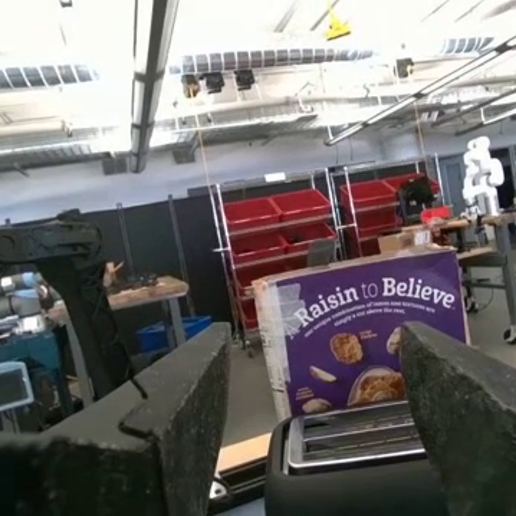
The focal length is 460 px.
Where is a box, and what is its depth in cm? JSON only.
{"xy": [335, 308], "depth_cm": 46.3}
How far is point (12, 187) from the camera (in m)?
4.625
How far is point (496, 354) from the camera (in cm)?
316.1
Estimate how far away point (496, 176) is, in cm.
325.7
